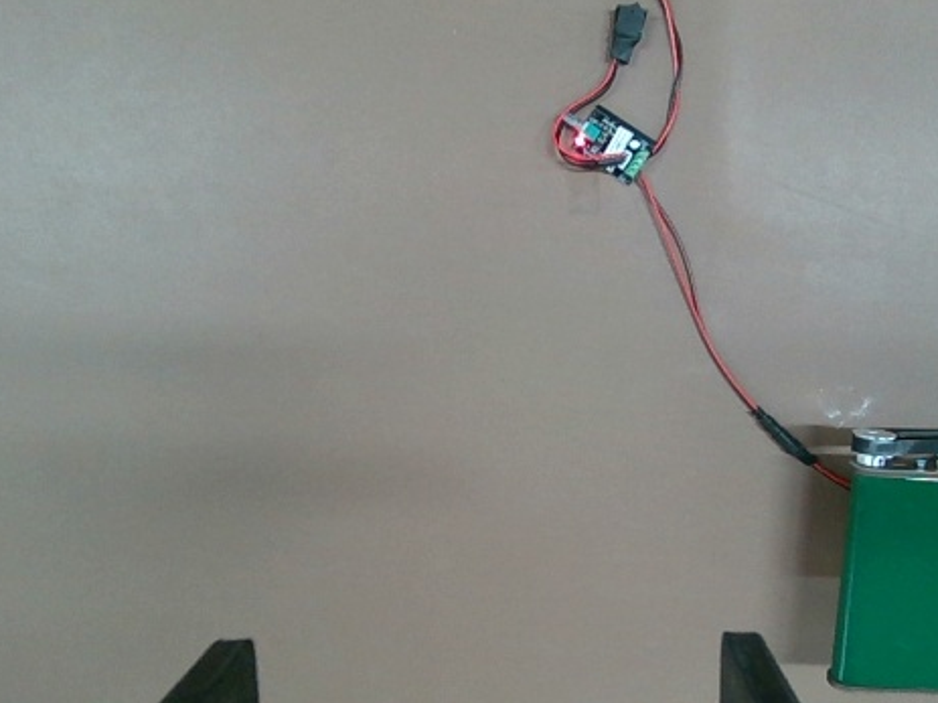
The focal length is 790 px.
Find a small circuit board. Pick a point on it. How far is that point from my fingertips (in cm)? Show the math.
Where the fingertips would meet: at (494, 654), depth ≈ 16.4 cm
Small circuit board: at (602, 136), depth ≈ 54.2 cm
Ahead = object depth − fingertip depth = 54.2 − 16.4 = 37.8 cm
Right of the fingertips ≈ 5.1 cm
Down from the fingertips ≈ -21.4 cm
Total distance = √(ahead² + right² + down²) = √(37.8² + 5.1² + (-21.4)²) = 43.7 cm
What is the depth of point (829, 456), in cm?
58.6
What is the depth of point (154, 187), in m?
0.55
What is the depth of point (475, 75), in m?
0.54
